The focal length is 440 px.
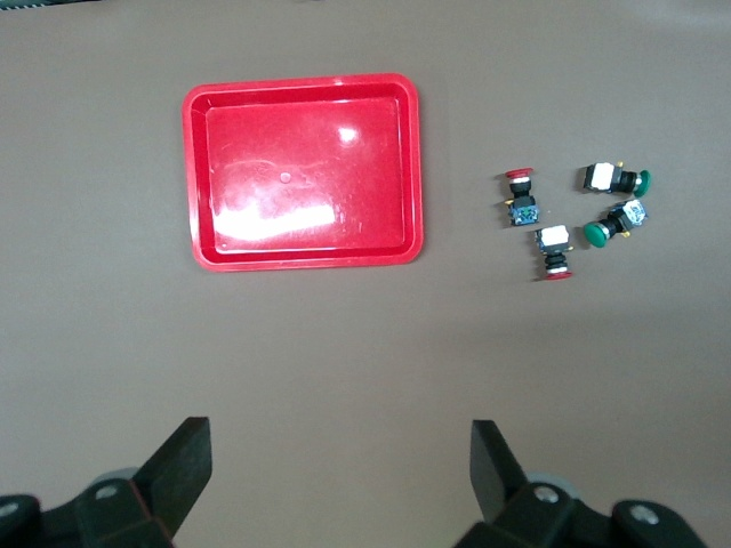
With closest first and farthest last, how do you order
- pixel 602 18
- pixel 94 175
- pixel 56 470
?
pixel 602 18, pixel 94 175, pixel 56 470

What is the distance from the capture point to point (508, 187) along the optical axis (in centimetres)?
64.8

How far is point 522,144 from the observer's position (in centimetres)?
64.1

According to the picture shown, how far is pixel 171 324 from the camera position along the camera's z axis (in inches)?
26.74

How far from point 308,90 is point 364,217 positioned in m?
0.194

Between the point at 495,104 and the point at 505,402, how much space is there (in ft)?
1.455

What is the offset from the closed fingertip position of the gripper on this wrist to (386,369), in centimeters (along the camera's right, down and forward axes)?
(3.7, 7.6, 51.1)

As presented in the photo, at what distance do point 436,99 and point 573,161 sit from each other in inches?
8.61

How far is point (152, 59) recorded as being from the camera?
0.645 m

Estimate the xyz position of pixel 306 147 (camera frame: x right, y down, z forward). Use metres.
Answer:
(-0.092, -0.192, 0.649)

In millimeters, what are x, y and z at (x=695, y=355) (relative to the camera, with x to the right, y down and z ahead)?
(491, 115, 660)

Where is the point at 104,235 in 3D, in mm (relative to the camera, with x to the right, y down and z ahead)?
(-403, -66, 670)

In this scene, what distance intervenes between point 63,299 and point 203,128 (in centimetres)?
34.5

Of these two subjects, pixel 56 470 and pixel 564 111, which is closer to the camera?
pixel 564 111

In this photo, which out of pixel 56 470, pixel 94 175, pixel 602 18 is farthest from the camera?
pixel 56 470

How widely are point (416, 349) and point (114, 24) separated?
0.654m

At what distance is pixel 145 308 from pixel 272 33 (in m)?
0.452

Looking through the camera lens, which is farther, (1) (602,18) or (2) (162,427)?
(2) (162,427)

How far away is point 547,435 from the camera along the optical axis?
2.221ft

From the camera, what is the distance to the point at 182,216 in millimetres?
664

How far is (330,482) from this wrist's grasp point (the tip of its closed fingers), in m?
0.592

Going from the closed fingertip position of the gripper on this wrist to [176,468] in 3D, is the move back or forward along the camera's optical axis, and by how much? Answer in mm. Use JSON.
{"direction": "back", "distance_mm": 39}

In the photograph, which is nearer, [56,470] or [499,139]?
[499,139]

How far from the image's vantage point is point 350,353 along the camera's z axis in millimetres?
675

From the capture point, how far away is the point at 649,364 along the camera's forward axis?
664mm

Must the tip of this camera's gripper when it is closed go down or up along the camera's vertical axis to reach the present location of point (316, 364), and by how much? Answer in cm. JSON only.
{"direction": "down", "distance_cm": 6.9}

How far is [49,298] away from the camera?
26.82 inches
